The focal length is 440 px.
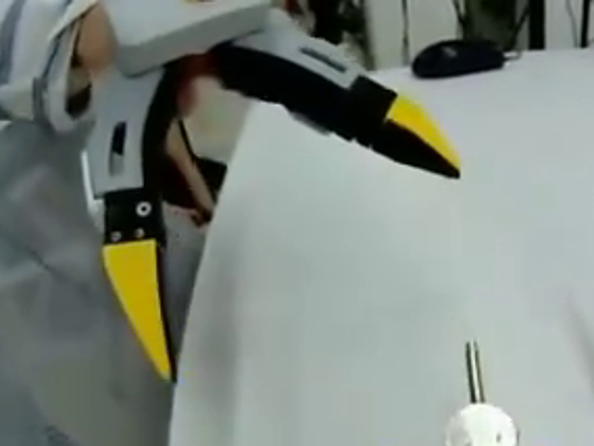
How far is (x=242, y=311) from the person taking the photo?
256 millimetres

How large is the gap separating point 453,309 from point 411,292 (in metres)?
0.03

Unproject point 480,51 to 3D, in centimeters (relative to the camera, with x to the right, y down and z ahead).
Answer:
(20.0, -20.8, 46.0)

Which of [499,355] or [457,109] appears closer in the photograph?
[499,355]

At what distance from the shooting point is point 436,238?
10.02 inches

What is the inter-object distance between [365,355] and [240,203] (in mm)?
189

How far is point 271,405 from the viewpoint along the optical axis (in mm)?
199

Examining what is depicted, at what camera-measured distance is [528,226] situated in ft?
0.78

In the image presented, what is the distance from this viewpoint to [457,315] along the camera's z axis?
0.20 m

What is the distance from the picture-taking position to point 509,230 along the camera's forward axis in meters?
0.24

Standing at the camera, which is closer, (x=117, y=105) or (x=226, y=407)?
(x=117, y=105)

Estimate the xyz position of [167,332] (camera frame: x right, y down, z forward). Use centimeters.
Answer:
(-4.6, 3.5, 14.5)

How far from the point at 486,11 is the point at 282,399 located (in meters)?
2.41

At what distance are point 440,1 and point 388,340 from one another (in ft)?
6.60

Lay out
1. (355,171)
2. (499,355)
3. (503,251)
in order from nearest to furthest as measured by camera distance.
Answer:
1. (499,355)
2. (503,251)
3. (355,171)

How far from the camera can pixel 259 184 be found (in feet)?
1.23

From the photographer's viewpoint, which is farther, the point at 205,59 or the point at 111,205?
the point at 205,59

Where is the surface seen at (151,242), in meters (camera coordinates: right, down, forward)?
(-0.052, 0.006, 0.151)

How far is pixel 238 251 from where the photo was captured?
0.30m

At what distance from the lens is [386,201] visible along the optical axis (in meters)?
0.30

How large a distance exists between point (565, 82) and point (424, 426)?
1.343ft

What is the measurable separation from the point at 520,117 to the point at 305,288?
0.25 meters

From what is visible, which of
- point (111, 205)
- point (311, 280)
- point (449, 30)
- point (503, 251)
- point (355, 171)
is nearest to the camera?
point (111, 205)
